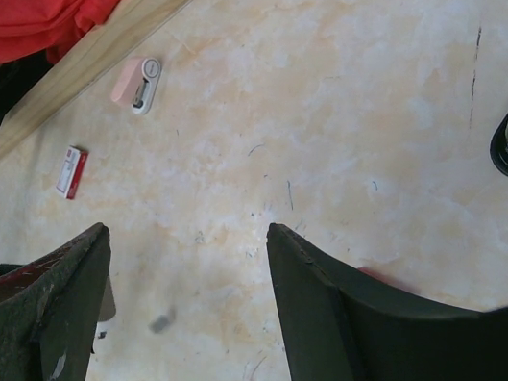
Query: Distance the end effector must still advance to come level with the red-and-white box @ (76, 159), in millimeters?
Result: 267 millimeters
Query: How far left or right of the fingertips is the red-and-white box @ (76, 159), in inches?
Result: 6.4 inches left
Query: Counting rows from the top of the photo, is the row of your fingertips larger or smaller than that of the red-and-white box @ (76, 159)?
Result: larger
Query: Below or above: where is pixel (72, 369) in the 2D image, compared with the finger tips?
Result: below
